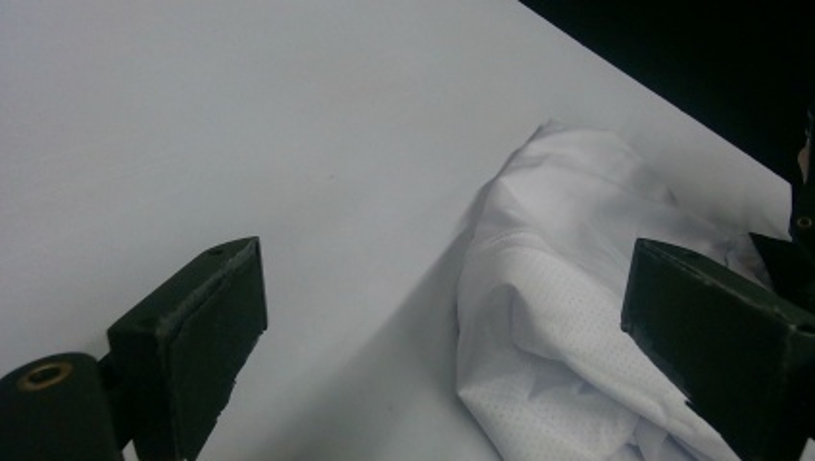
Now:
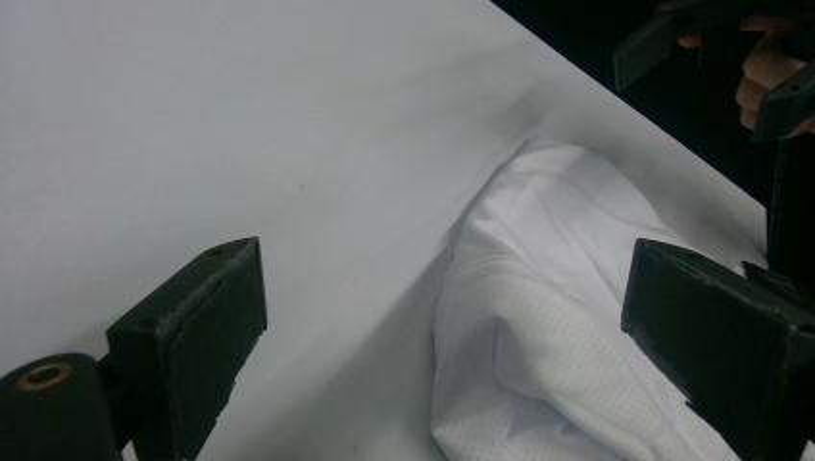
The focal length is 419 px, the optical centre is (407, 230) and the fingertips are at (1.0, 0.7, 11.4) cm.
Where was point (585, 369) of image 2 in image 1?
[594, 332]
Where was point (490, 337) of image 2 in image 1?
[506, 306]
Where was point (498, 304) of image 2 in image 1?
[511, 275]
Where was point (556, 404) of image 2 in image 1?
[569, 363]
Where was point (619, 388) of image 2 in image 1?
[627, 349]
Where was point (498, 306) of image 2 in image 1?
[511, 276]
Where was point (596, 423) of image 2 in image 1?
[607, 380]
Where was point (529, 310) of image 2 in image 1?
[539, 279]
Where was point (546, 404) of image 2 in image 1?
[563, 366]
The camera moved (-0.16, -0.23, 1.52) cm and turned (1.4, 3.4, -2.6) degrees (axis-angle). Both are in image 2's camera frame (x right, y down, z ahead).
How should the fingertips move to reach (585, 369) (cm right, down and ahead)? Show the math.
Match in image 1: (594, 332)
Lens distortion: small
Corrected for the turn = (594, 332) rotated by (-1.4, -3.4, 2.6) degrees = (561, 348)
Parallax in x = 561 - 585 = -24 px
Pixels from centre = 561 - 407 = 154 px
Depth = (focal length * move right - pixels from centre * move ahead) / parallax = (419 * (-0.16) - 154 * 1.52) / (-24) = (-67.04 - 234.08) / (-24) = -301.12 / (-24) = 12.5 cm
Right of the camera = (x - centre x) * depth / focal length = (585 - 407) * 12.5 / 419 = 5.3 cm
Down from the camera = (y - centre y) * depth / focal length = (369 - 230) * 12.5 / 419 = 4.1 cm
From the fingertips = (right, down, depth) - fingertips = (5.3, 4.1, 12.5) - (1.0, 0.7, 11.4) = (4.3, 3.4, 1.1) cm
Would closing now pinch that exact spot? no
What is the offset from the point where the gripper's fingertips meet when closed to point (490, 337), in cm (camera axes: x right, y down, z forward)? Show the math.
Match in image 1: (506, 306)
Lens distortion: small
Corrected for the turn = (506, 306) rotated by (-1.4, -3.4, 2.6) degrees = (477, 319)
Parallax in y = 319 - 337 = -18 px
Pixels from centre = 319 - 230 = 89 px
Depth = (focal length * move down - pixels from centre * move ahead) / parallax = (419 * (-0.23) - 89 * 1.52) / (-18) = (-96.37 - 135.28) / (-18) = -231.65 / (-18) = 12.9 cm
Right of the camera = (x - centre x) * depth / focal length = (490 - 407) * 12.9 / 419 = 2.6 cm
Down from the camera = (y - centre y) * depth / focal length = (337 - 230) * 12.9 / 419 = 3.3 cm
From the fingertips = (right, down, depth) - fingertips = (2.6, 3.3, 12.9) - (1.0, 0.7, 11.4) = (1.6, 2.6, 1.5) cm
Would closing now pinch that exact spot? no
